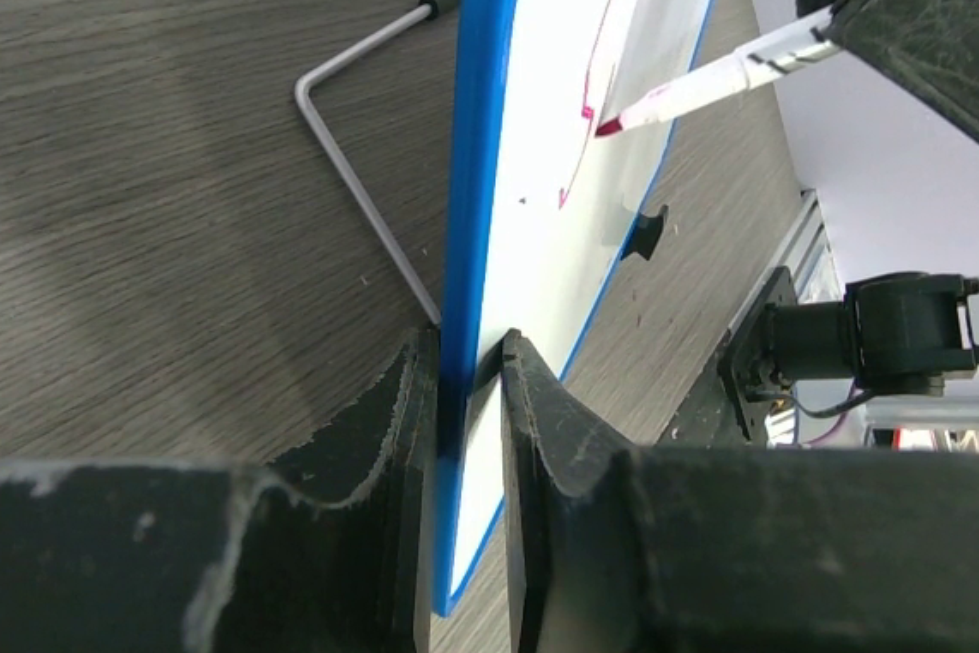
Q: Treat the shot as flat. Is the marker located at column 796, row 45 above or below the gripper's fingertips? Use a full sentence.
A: The marker located at column 796, row 45 appears above the gripper's fingertips in the shot.
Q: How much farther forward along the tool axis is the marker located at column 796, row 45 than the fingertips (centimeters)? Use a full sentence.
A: Depth-wise, along the approach, the marker located at column 796, row 45 lies in front of the fingers by 4.7 cm.
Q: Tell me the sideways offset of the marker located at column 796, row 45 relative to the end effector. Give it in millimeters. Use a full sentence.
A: Seen from the wrist camera, the marker located at column 796, row 45 is offset from the fingertips by 71 mm to the right.
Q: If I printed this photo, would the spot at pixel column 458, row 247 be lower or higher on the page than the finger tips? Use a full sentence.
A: The spot at pixel column 458, row 247 is higher in the photo.
